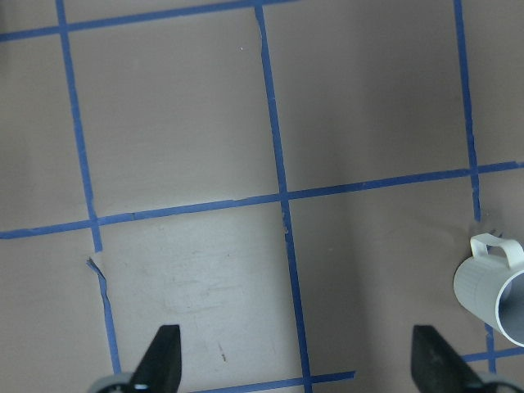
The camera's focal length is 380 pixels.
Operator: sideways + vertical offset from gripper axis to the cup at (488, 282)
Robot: Go 22.9 centimetres to the right and 6.2 centimetres down.
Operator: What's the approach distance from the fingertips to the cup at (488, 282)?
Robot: Roughly 24.8 centimetres.
